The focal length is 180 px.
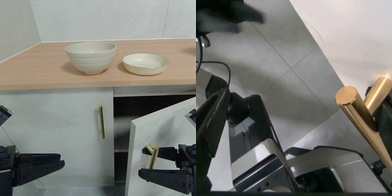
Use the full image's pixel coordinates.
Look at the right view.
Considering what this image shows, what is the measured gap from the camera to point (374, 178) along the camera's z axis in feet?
2.12

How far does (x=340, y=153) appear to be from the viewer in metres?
0.73

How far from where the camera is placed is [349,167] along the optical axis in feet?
2.29

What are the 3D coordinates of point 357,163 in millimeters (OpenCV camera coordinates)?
(244, 251, 689)

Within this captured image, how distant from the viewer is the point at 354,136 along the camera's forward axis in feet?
2.80

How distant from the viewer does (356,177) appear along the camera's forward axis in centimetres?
67.2

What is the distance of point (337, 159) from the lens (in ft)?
2.38

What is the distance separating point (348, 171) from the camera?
2.268 feet

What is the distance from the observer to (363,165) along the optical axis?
680 millimetres

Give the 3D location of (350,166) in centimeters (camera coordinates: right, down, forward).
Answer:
(21.7, 26.6, 69.5)

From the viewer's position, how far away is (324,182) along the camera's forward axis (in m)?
0.71
